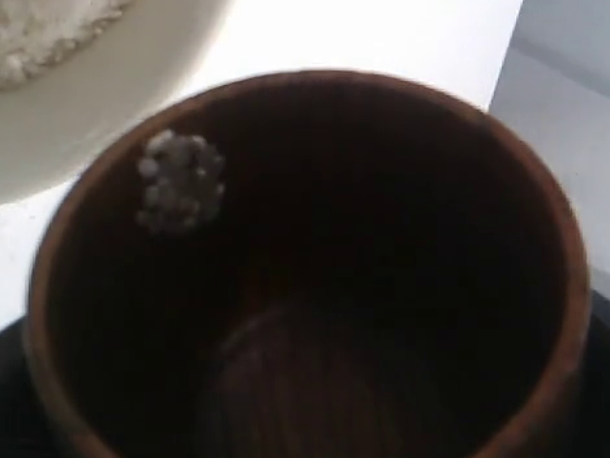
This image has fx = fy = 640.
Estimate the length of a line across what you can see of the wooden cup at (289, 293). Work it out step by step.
Physical span ≈ 7.3 cm
Opposite edges: (29, 293), (589, 293)
Span in pixels = 589 − 29 = 560 px
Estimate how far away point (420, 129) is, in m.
0.106
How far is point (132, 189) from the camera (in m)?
0.103
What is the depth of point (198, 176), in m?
0.110
